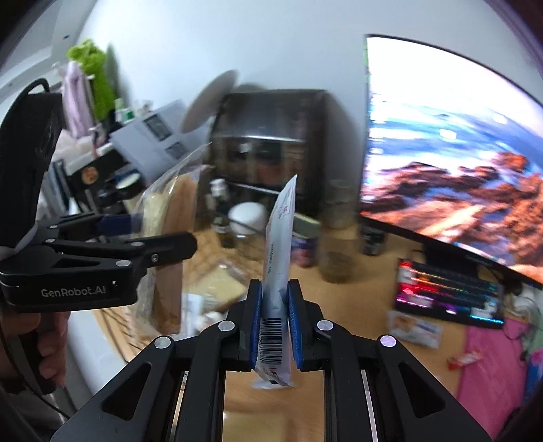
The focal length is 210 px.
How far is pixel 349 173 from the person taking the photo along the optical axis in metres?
0.471

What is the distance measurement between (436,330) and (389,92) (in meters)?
0.374

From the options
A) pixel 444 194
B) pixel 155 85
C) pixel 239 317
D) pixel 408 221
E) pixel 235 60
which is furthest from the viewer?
pixel 155 85

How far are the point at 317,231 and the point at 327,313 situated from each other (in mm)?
148

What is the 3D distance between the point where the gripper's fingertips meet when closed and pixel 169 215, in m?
0.090

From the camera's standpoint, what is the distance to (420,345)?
0.799ft

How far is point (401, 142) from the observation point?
237mm

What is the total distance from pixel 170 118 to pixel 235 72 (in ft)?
0.818

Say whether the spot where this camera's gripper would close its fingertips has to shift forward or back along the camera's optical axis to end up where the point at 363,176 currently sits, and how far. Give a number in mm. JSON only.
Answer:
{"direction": "forward", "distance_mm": 177}

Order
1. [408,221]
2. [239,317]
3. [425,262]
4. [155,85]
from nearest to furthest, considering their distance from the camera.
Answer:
[239,317]
[408,221]
[425,262]
[155,85]

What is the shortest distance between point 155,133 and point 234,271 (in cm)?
42.0

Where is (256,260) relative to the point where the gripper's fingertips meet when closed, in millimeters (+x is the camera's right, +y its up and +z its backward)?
(-30, -29, -310)

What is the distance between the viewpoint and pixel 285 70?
392 millimetres

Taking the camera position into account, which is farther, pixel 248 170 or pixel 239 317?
pixel 248 170

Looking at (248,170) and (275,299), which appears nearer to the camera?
(275,299)

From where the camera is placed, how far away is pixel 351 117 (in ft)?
1.279

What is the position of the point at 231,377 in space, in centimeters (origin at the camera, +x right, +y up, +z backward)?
(-5.7, -22.2, -25.3)

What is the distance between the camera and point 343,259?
1.092 feet

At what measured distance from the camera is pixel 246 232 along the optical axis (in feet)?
1.296

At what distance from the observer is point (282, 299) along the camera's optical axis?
10.3cm

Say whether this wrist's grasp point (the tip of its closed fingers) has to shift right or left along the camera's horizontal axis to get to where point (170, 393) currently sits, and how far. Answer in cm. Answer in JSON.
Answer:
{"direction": "left", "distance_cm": 3.3}

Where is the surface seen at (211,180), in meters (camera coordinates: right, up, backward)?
(-0.148, 0.122, -0.502)

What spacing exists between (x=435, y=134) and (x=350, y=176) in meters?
0.279

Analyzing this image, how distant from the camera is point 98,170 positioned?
379 mm

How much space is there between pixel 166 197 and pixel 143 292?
0.247 ft

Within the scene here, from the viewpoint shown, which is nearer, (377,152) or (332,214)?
(377,152)

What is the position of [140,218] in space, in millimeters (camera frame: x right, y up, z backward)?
(-115, 9, -161)
